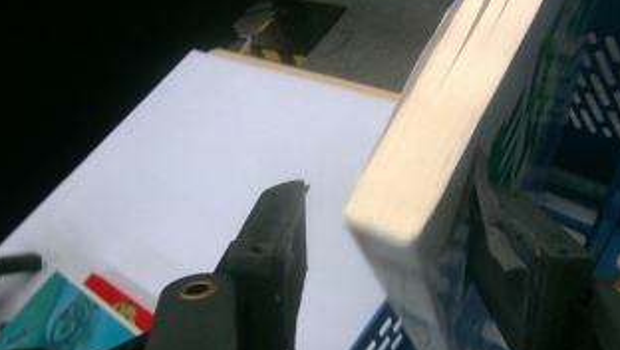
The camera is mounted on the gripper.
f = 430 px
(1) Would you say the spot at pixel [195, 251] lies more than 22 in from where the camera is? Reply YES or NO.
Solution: NO
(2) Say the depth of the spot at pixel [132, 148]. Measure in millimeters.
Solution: 584 mm
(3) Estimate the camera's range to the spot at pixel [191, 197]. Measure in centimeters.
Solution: 49.2 cm
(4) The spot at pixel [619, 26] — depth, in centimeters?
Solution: 23.8 cm
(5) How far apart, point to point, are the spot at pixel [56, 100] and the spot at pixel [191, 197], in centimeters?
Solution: 89.2 cm
